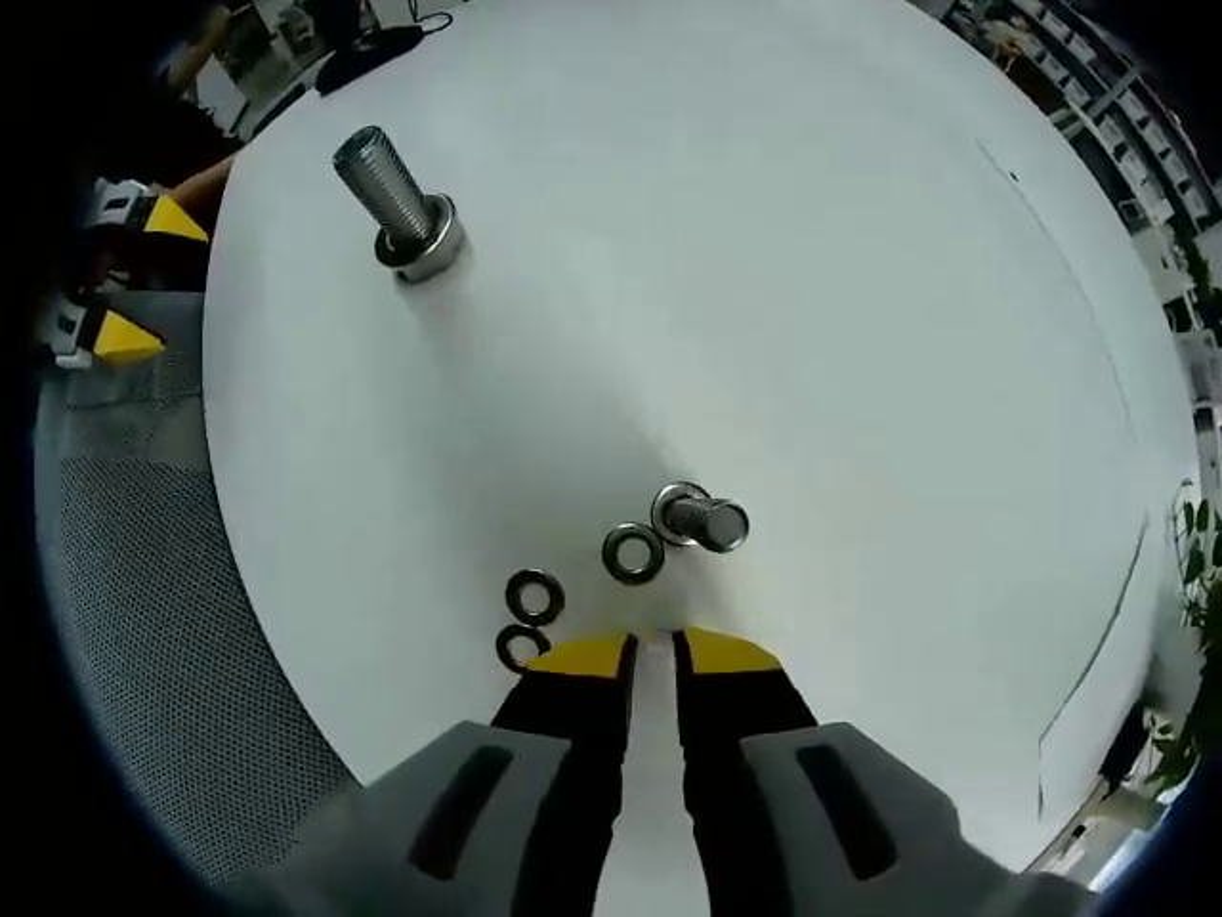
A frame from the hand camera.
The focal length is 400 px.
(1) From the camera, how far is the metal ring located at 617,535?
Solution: I'd estimate 12.4 cm.
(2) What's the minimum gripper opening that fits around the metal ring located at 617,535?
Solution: My estimate is 1.9 cm.
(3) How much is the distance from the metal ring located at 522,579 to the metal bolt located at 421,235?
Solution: My estimate is 12.9 cm.
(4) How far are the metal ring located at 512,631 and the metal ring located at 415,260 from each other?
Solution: It comes to 13.6 cm.
